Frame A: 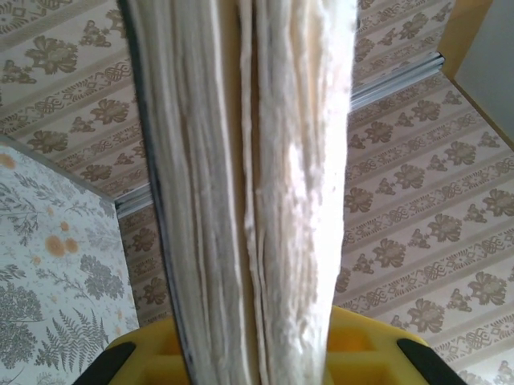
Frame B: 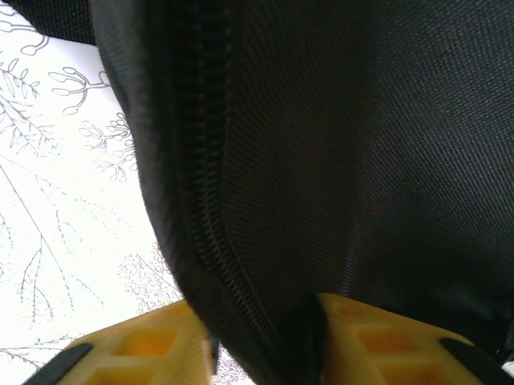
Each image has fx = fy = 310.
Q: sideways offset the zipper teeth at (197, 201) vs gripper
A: left: 1.5 cm
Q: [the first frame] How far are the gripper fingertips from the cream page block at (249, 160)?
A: 5.8 cm
